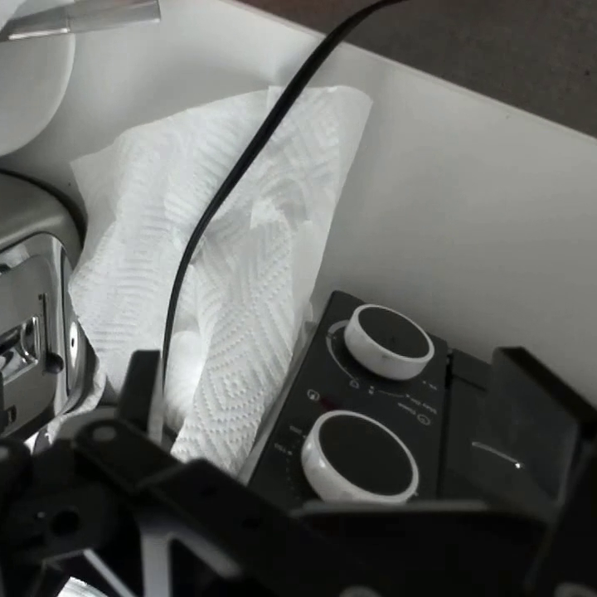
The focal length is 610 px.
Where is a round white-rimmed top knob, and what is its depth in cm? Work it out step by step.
Location: (362, 456)
Edges: (300, 454), (413, 459)
Size in pixels = √((413 − 300)² + (459 − 454)²) = 113 px
Real size ≈ 4.4 cm
Distance = focal length × real size / size in pixels = 610 × 4.4 / 113 = 23.8 cm
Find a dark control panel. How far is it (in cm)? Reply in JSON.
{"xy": [377, 395], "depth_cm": 28.1}
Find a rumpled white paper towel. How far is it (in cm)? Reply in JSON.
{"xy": [257, 282], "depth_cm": 31.6}
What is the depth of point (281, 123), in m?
0.33
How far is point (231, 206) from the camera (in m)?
0.37
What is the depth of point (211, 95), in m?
0.35
